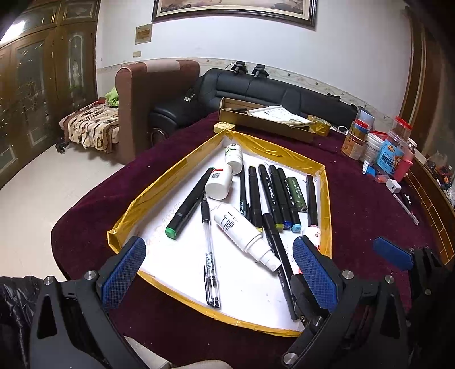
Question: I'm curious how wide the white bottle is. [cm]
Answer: 3.0 cm

